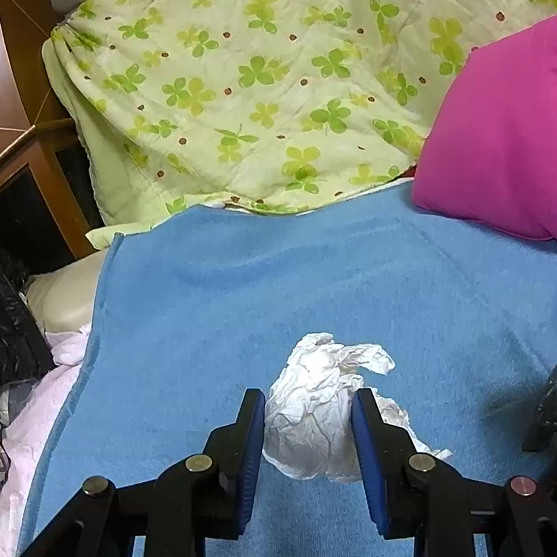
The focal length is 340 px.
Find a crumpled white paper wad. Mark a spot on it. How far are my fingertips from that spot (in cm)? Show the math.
Where the fingertips would meet: pixel (304, 399), depth ≈ 13.1 cm
Crumpled white paper wad: pixel (322, 374), depth ≈ 11.9 cm
Ahead = object depth − fingertip depth = 11.9 − 13.1 = -1.2 cm
Right of the fingertips ≈ 0.7 cm
Down from the fingertips ≈ -1.2 cm
Straight-line distance = √(ahead² + right² + down²) = √((-1.2)² + 0.7² + (-1.2)²) = 1.8 cm
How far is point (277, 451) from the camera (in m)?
0.114
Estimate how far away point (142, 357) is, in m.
0.409
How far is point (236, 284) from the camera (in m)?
0.477
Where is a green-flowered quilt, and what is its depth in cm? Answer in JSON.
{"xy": [283, 67], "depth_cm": 72.2}
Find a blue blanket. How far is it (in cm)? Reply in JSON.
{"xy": [205, 307], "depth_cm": 45.6}
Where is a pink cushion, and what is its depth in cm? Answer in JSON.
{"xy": [541, 145], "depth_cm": 27.1}
